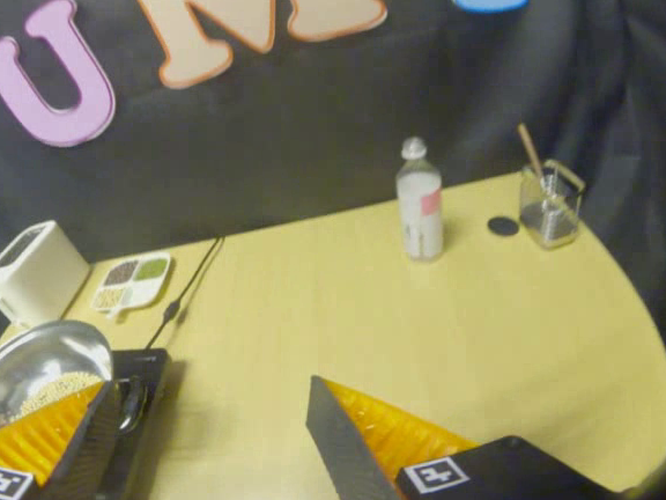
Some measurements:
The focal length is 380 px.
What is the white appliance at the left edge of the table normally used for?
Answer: Toasting bread
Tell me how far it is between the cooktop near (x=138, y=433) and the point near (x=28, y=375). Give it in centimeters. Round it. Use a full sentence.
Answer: The straight-line distance between the cooktop near (x=138, y=433) and the point near (x=28, y=375) is 17 cm.
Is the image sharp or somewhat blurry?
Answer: The image is somewhat blurry, with soft edges and little fine detail.
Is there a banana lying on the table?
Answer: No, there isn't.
